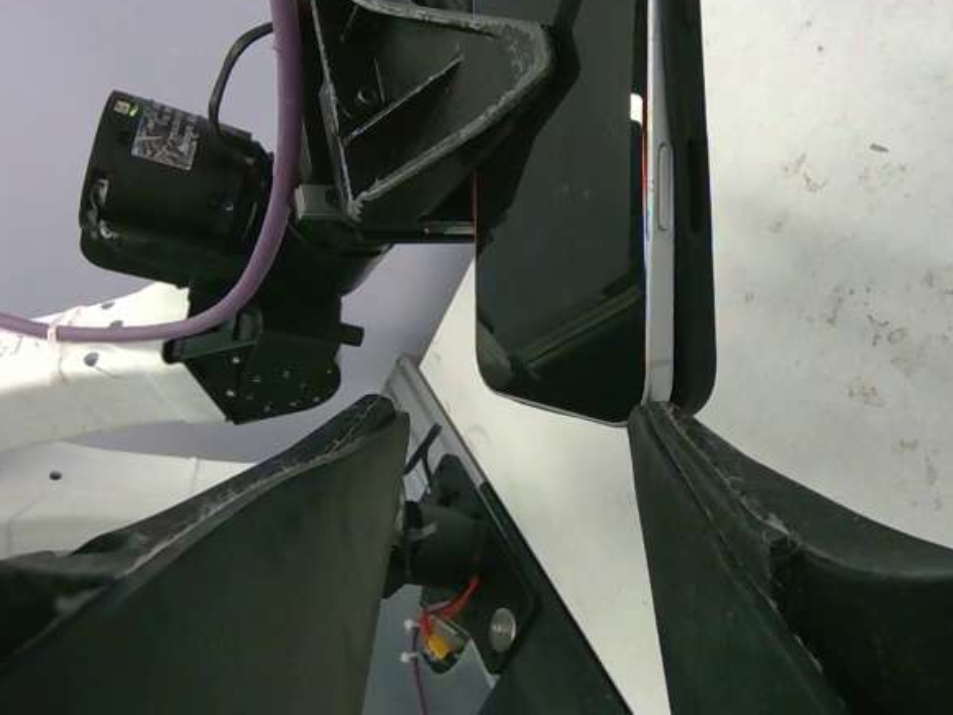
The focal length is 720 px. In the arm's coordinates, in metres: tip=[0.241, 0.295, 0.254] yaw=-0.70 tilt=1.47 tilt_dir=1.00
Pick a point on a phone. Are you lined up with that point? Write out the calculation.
Phone: pixel (590, 337)
Going straight down, the gripper lands at: (599, 432)
Gap right in the picture ≈ 0.006 m
Gap up in the picture ≈ 0.019 m
Picture right, in the arm's axes = (cos(yaw), sin(yaw)) = (cos(-0.70), sin(-0.70)) = (0.765, -0.644)
Picture up, in the arm's axes = (-sin(yaw), cos(yaw)) = (0.644, 0.765)
Move = gap right × picture right + gap up × picture up = 0.006 × (0.765, -0.644) + 0.019 × (0.644, 0.765) = (0.017, 0.011) m
Goal = tip + move = (0.241, 0.295) + (0.017, 0.011) = (0.258, 0.306) m
Distance to move = √(0.017² + 0.011²) = 0.02025 m
Lined up (within 0.02 m)? 0.02025 ≥ 0.02, so no
